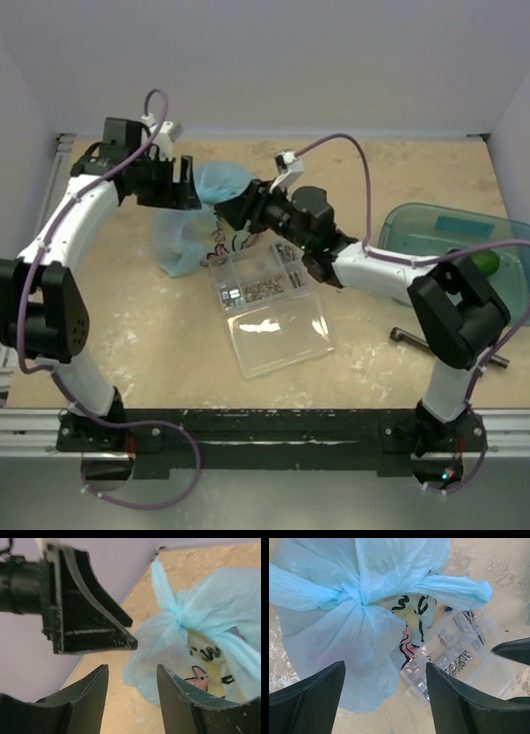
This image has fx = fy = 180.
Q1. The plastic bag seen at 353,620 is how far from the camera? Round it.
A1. The range from the camera to the plastic bag seen at 353,620 is 17cm.

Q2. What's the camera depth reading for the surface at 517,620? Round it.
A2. The z-distance from the camera to the surface at 517,620 is 42cm.

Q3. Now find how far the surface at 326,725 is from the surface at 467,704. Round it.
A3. The distance separating the surface at 467,704 and the surface at 326,725 is roughly 8cm.

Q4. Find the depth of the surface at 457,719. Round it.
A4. Measured from the camera, the surface at 457,719 is 8cm away.

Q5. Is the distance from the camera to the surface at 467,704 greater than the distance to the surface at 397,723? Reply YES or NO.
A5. NO

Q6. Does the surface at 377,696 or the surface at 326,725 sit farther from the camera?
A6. Between the surface at 377,696 and the surface at 326,725, the more distant from the lens is the surface at 377,696.

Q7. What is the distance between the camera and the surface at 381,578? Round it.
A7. The distance from the camera to the surface at 381,578 is 18cm.

